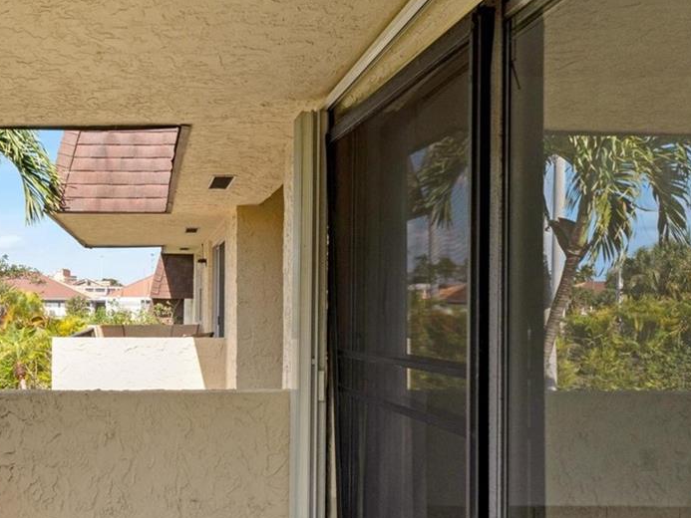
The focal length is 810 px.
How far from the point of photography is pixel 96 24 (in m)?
2.45

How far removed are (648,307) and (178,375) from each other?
7224 millimetres

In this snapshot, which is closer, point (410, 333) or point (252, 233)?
point (410, 333)

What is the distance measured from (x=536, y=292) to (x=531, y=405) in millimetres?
234

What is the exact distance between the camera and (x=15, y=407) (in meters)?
3.23

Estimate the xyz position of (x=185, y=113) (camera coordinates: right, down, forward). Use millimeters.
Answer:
(-744, -677, 3712)

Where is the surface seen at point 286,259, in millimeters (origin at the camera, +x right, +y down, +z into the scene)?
(-287, 4, 3824)

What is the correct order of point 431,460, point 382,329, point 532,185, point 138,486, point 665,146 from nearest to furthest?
point 665,146 → point 532,185 → point 431,460 → point 382,329 → point 138,486

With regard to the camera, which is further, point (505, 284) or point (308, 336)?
point (308, 336)

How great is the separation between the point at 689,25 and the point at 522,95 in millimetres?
539

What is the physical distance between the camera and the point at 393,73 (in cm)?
276

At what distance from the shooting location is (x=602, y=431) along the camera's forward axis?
60.2 inches

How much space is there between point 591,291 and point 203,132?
115 inches

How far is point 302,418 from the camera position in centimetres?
346

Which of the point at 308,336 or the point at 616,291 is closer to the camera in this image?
the point at 616,291

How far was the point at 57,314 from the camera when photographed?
3356 centimetres

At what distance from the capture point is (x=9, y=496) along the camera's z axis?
3227 mm

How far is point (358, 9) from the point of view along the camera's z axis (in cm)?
248

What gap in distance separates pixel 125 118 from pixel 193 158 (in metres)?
1.00

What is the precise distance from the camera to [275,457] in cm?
352

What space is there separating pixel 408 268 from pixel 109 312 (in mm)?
26507

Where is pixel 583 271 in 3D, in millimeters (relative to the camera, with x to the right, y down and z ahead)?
(421, 24, 1593)

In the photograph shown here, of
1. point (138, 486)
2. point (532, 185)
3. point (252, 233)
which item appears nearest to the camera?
point (532, 185)
